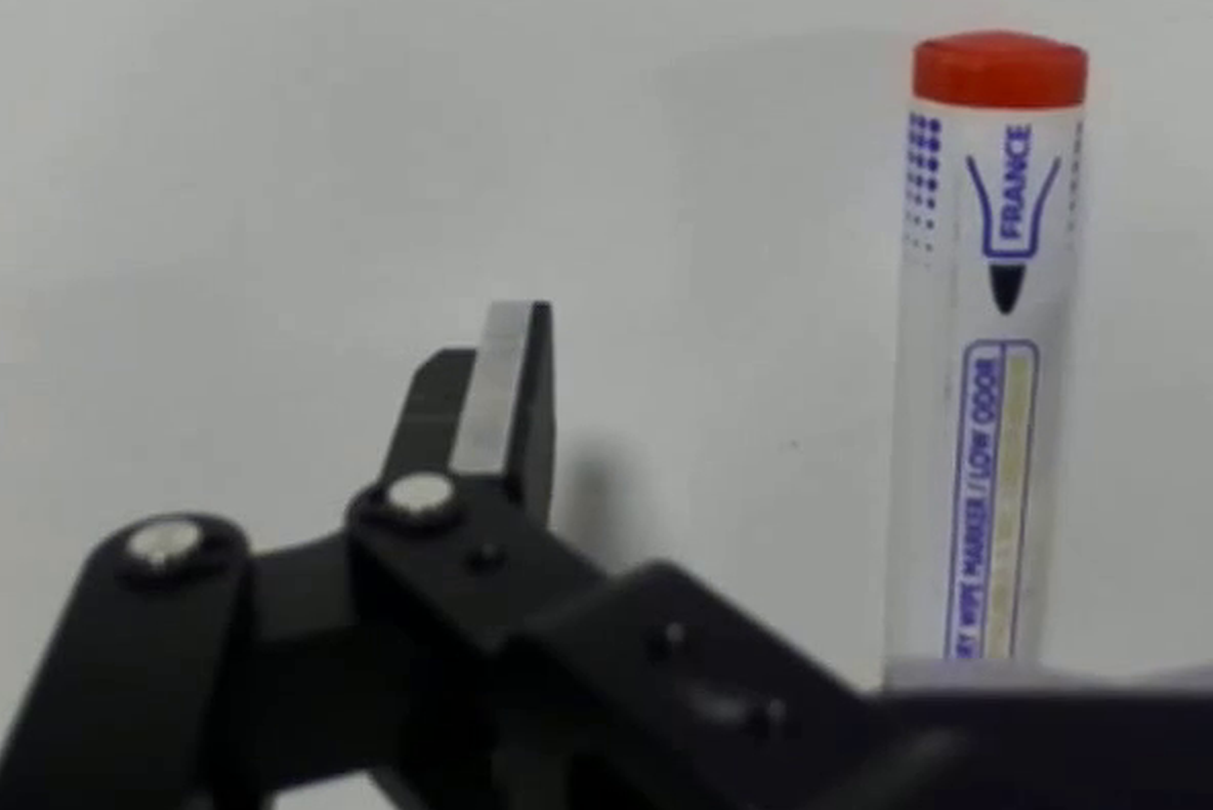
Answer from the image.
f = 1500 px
**What does the marker near (994,83) measure across (centimeters)? Leave out the unit.**
1.9

**please estimate depth for the marker near (994,83)
Report lengths in centimeters. Leave out the unit.**
16.4

